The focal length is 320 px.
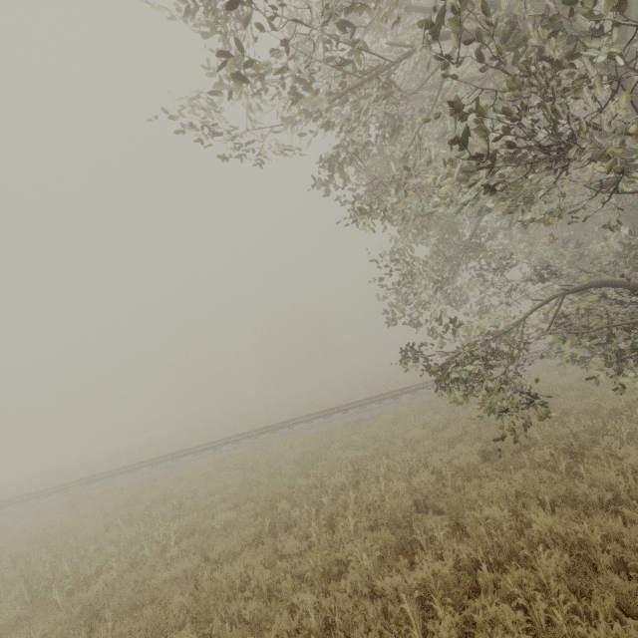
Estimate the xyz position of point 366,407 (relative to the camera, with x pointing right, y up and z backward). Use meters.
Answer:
(2.78, -5.17, -18.70)

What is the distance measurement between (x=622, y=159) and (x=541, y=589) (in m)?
6.66

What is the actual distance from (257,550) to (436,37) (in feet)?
30.6

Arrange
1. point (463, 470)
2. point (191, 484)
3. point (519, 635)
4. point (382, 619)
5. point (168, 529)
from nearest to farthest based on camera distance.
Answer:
1. point (519, 635)
2. point (382, 619)
3. point (463, 470)
4. point (168, 529)
5. point (191, 484)

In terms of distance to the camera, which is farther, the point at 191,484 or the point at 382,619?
the point at 191,484

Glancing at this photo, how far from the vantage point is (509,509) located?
5.98 m

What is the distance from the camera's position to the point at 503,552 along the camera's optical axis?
4977 millimetres

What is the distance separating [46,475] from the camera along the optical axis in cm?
2848

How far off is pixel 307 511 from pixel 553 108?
856 centimetres

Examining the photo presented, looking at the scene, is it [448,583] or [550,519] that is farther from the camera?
[550,519]

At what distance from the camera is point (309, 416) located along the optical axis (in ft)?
67.1

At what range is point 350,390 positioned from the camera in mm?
32844

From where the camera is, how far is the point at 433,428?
1244 centimetres

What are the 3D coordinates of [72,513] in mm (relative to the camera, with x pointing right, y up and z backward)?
(-10296, -8133, -13312)

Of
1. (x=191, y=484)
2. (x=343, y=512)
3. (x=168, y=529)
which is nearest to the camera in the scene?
(x=343, y=512)

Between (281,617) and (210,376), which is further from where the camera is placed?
(210,376)

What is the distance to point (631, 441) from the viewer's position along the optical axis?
7.43 meters

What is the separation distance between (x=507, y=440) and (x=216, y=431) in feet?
78.7

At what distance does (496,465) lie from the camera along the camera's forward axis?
27.4ft

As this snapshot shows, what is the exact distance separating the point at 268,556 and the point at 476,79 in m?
11.9

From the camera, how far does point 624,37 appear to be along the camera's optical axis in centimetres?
553
